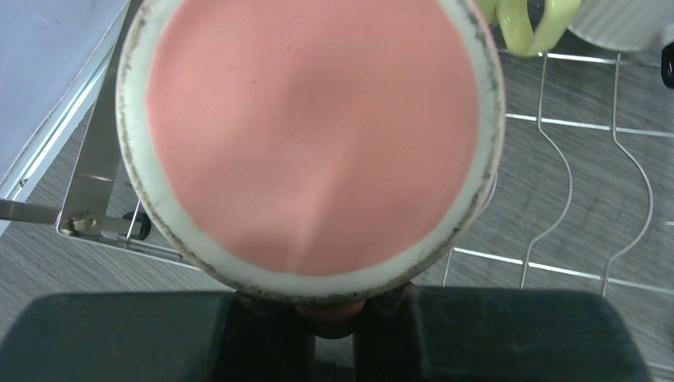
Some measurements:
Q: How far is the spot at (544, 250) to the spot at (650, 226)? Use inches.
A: Close to 2.6 in.
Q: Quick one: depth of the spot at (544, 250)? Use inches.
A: About 8.8 in.
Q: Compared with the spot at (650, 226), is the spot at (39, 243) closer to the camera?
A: no
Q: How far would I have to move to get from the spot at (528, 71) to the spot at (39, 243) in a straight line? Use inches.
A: Roughly 15.7 in in a straight line.
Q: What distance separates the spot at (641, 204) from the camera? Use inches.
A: That's 8.6 in.
